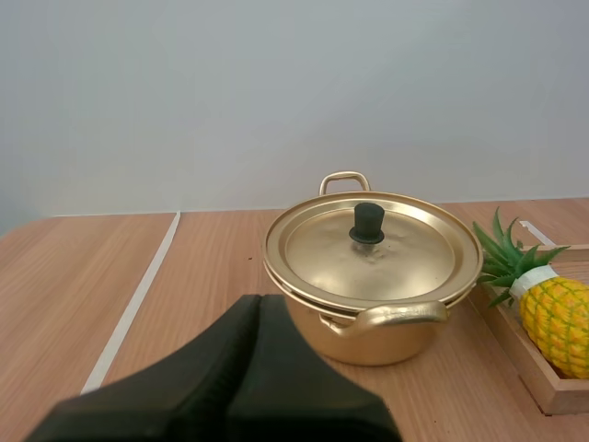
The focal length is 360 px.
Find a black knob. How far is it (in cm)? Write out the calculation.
Pixel: (369, 214)
Endpoints: (366, 243), (367, 203)
Size in pixels = sqrt((367 - 366)^2 + (243 - 203)^2) = 40 px
Actual size ≈ 3.1 cm
Distance = focal length * actual size / size in pixels = 360 * 3.1 / 40 = 27.9 cm
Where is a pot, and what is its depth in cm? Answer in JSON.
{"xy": [371, 267], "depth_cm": 25.7}
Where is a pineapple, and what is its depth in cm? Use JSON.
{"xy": [553, 299], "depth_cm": 24.2}
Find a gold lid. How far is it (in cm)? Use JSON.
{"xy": [426, 258], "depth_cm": 26.6}
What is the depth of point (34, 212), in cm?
49.1
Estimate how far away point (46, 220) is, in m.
0.489
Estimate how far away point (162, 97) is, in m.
0.420
